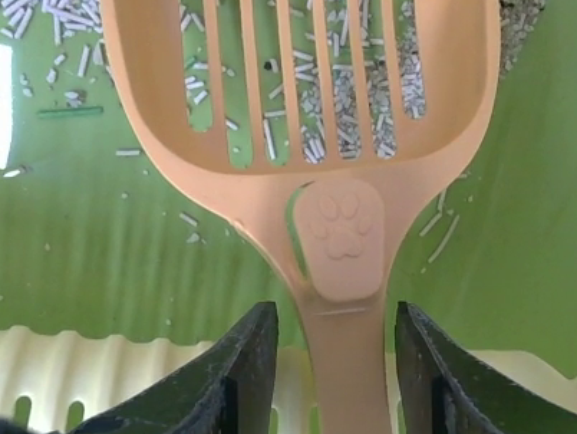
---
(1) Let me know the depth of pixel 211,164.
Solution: ~13.9 cm
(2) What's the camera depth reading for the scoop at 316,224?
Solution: ~13.0 cm
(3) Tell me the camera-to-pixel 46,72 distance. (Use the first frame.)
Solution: ~19.2 cm
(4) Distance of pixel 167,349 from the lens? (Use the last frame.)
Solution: ~14.8 cm
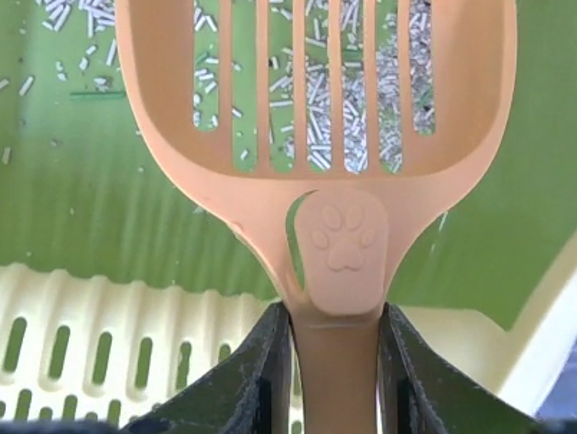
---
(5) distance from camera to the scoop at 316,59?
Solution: ~20.9 cm
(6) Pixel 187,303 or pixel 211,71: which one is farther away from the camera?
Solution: pixel 211,71
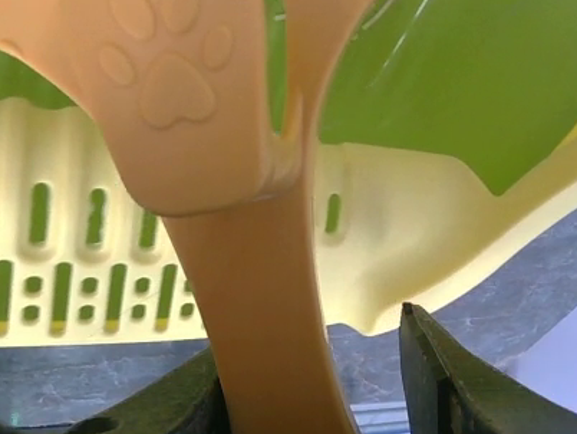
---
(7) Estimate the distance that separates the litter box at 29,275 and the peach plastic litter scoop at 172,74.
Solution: ~9.2 cm
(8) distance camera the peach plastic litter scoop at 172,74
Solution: ~6.6 cm
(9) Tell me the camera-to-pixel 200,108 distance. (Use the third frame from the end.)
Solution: ~20.4 cm
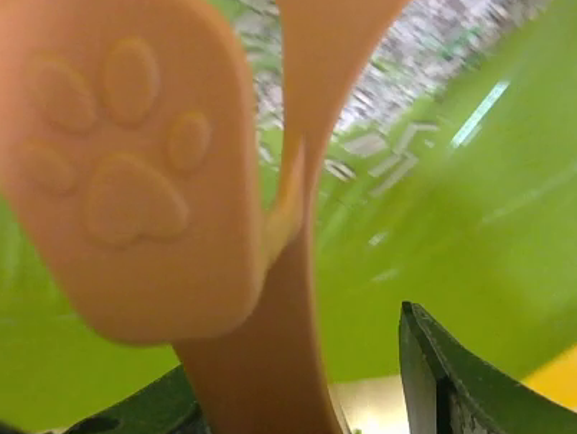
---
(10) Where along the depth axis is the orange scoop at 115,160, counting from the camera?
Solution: ~4.9 cm
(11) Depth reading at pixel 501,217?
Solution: ~18.1 cm
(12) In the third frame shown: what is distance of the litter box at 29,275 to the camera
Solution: ~13.8 cm
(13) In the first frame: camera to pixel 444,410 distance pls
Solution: ~8.5 cm
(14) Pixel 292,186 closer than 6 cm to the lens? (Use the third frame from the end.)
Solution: nope
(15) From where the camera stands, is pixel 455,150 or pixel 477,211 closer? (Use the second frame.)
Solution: pixel 455,150
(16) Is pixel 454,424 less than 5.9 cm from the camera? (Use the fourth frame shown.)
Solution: nope
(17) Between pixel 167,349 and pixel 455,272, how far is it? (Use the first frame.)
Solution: ~12.6 cm
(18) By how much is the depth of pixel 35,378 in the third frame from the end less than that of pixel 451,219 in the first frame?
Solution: 5.0 cm
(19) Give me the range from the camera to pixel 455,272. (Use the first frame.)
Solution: ~22.4 cm
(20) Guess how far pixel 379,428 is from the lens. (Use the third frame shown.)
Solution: ~51.6 cm
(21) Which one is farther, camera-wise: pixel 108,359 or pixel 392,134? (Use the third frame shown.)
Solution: pixel 108,359
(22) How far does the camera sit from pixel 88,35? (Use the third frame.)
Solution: ~6.6 cm
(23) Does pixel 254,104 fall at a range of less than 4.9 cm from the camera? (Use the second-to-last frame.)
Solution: nope
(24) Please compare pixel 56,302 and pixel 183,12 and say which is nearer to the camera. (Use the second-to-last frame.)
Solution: pixel 183,12
